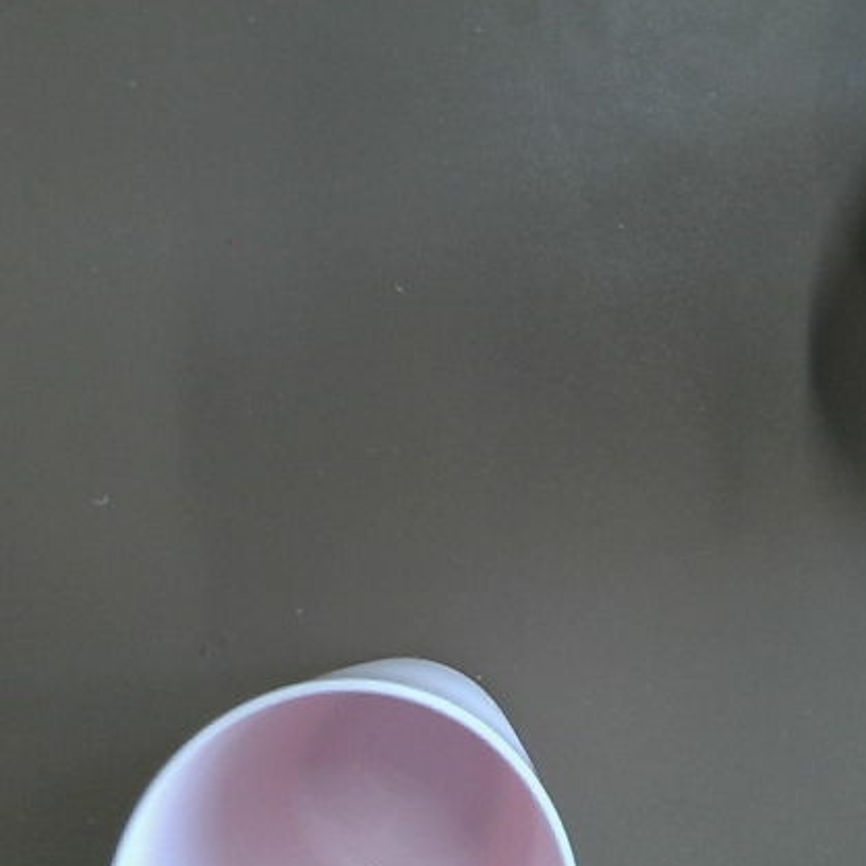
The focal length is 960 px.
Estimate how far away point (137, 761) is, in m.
0.234
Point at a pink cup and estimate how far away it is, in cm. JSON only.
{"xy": [367, 794], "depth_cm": 23.2}
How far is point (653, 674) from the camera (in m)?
0.237
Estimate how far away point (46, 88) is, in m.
0.246
